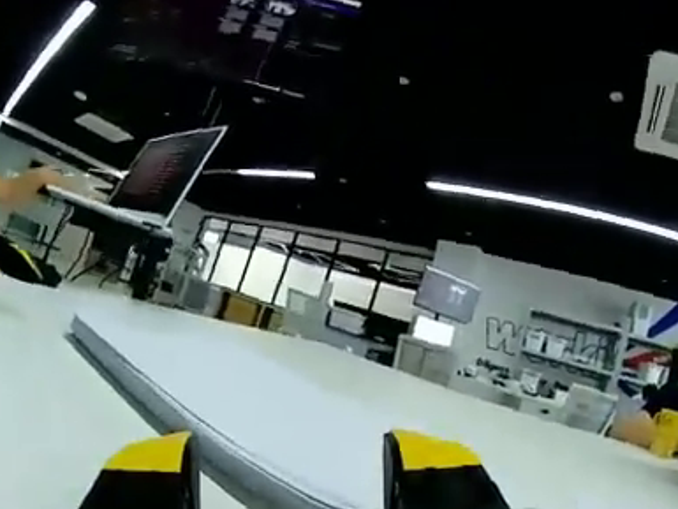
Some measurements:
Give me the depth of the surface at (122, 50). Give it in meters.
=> 0.707 meters
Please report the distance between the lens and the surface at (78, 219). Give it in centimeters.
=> 55.9 centimeters
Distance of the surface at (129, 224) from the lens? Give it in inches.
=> 22.5 inches
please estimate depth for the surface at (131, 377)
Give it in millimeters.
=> 197 millimeters
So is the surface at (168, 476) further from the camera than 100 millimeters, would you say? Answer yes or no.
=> no
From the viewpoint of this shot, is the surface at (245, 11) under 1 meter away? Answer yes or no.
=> yes
